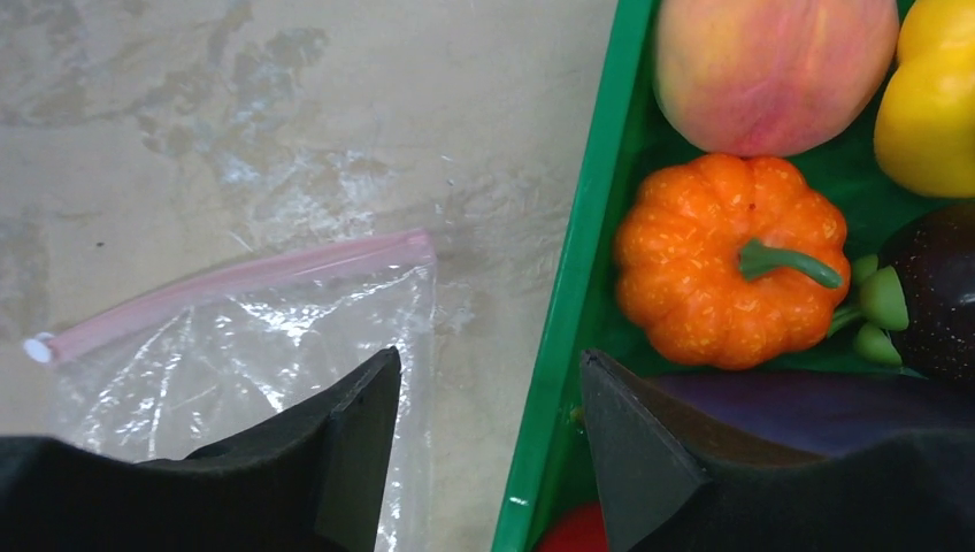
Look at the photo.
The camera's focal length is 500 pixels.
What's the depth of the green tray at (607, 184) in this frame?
~17.2 cm
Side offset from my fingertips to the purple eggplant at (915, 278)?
right by 14.0 cm
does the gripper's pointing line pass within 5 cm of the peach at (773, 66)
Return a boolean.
false
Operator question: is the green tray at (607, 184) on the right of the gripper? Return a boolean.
true
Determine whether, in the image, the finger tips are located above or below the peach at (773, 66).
below
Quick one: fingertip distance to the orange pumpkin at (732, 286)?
~8.7 cm
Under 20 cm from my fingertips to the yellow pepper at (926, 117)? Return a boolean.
true
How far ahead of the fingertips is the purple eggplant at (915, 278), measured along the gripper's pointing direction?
~2.9 cm
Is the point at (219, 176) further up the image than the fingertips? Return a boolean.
true
